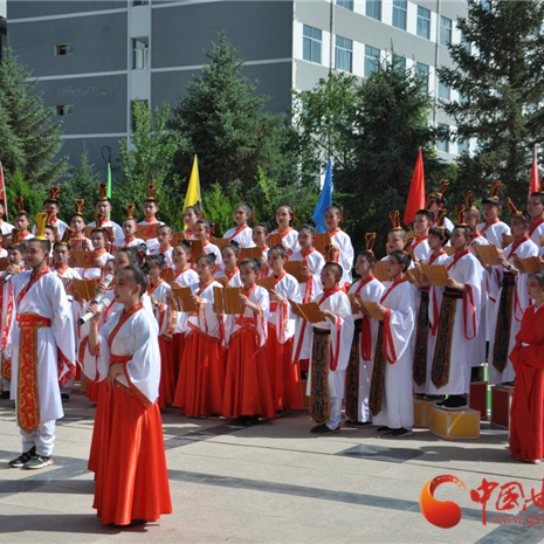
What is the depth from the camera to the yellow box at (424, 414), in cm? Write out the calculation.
Edges: (425, 397), (420, 428)
Real span across the view ≈ 35.7 cm
Span in pixels = √((425 − 420)² + (428 − 397)²) = 31 px
Focal length ≈ 860 px
Depth = focal length × real span / span in pixels = 860 × 35.7 / 31 = 990.4 cm
